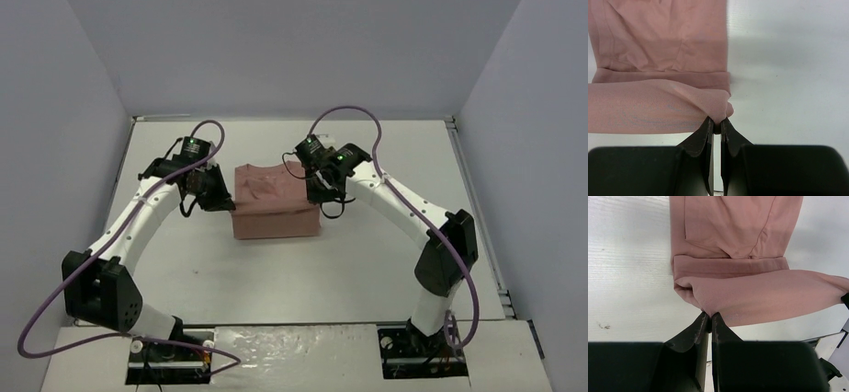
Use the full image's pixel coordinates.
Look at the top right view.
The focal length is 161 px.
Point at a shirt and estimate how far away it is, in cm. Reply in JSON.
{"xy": [649, 106], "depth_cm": 15.0}
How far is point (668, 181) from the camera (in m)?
0.037
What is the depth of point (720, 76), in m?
0.282
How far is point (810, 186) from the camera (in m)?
0.029
